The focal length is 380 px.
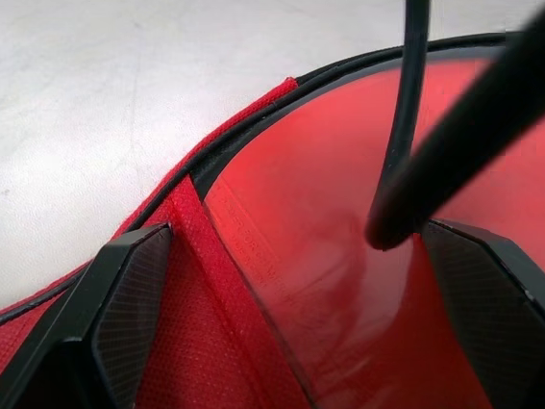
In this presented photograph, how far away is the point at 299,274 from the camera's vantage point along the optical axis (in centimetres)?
9.9

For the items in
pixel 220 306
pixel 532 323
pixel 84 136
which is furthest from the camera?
pixel 84 136

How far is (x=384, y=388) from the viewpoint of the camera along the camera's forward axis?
8.7cm

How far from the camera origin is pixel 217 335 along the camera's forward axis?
0.091 meters

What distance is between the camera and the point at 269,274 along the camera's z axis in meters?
0.099

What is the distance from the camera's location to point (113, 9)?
171mm

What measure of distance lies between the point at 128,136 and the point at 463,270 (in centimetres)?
11.6

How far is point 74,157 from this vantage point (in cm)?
13.3

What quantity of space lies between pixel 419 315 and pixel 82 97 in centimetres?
14.2

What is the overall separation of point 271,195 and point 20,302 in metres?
0.076

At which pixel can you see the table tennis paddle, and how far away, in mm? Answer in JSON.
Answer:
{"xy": [317, 261], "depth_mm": 101}

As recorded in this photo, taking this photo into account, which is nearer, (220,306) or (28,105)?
(220,306)

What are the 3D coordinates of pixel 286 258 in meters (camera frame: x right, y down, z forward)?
(0.004, 0.014, 0.101)

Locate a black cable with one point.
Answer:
(413, 87)

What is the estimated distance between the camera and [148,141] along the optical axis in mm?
135

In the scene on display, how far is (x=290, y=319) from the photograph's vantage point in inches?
3.66

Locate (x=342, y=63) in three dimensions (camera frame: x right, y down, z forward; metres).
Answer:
(0.024, -0.048, 0.128)

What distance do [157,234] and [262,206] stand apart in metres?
0.032

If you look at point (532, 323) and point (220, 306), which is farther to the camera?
point (220, 306)
